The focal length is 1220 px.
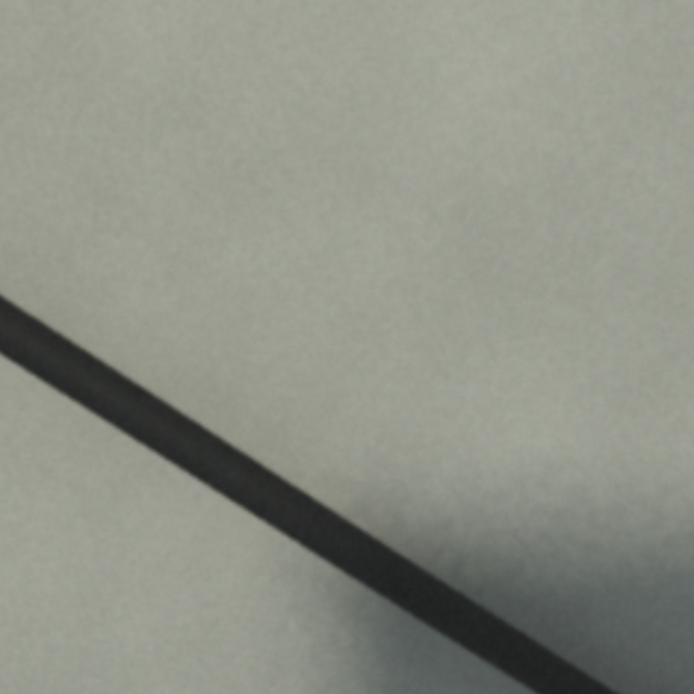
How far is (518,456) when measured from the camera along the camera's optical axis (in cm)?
13.0

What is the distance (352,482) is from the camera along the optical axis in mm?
129

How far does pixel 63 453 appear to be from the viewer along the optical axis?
0.125 metres

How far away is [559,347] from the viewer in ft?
0.419

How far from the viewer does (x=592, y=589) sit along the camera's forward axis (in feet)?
0.442

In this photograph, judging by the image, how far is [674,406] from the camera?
0.131 meters

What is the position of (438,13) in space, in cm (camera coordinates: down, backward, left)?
(-3.1, -11.9, -0.8)

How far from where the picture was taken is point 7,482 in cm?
12.5

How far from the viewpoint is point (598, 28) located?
4.76 inches

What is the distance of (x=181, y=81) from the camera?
0.118 m
